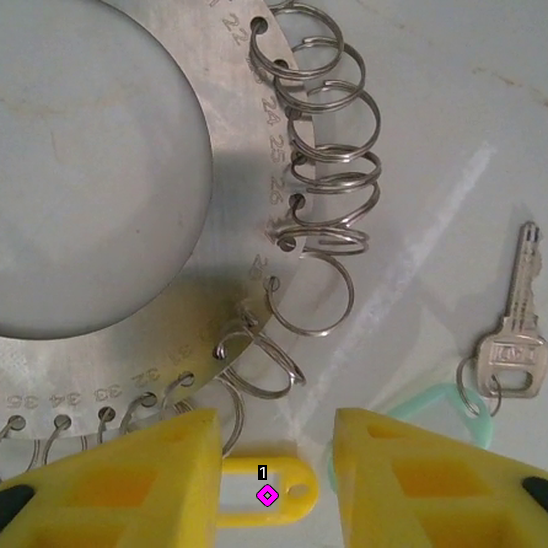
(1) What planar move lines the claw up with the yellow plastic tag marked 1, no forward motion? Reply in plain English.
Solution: To line the gripper up with the yellow plastic tag marked 1, it should move 0.3 cm left and 5.3 cm down.
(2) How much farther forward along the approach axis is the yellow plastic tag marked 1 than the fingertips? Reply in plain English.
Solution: To be level with the yellow plastic tag marked 1, the gripper must still advance 2.7 cm.
